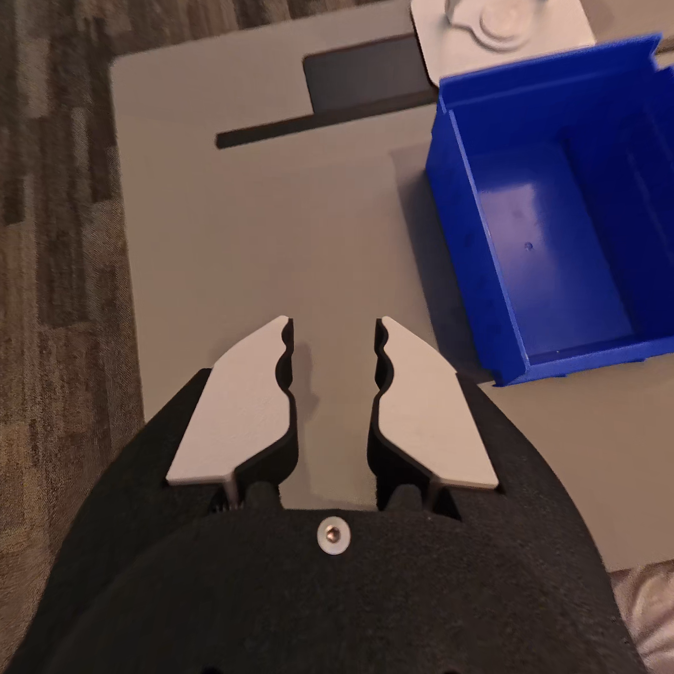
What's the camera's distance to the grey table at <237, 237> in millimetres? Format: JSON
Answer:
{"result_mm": 357}
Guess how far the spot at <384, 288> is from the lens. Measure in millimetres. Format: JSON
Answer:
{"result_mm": 341}
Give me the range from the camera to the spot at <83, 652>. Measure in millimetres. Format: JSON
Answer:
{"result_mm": 37}
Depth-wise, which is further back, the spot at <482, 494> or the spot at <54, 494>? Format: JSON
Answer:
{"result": "spot at <54, 494>"}
